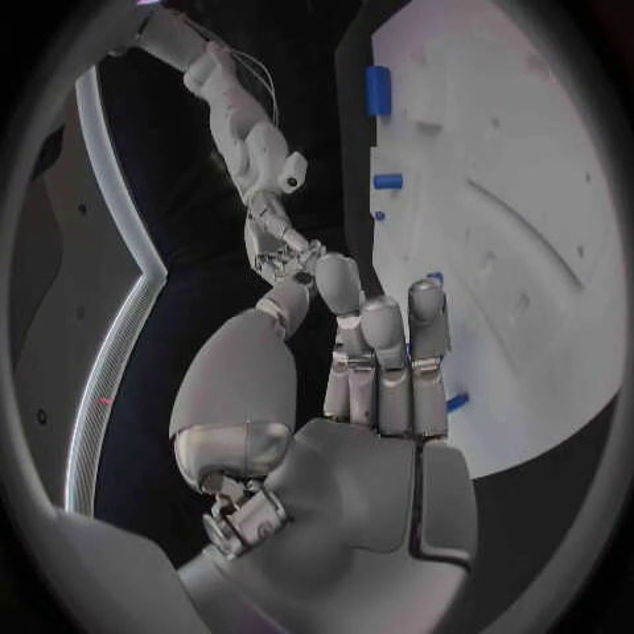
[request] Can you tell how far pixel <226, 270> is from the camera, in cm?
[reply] 117.8
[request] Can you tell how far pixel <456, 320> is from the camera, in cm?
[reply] 15.0
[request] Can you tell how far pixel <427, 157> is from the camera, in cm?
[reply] 14.2
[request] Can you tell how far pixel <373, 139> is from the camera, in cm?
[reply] 27.2
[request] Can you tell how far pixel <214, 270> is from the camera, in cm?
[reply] 120.3
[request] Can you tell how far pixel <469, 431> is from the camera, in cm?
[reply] 13.1
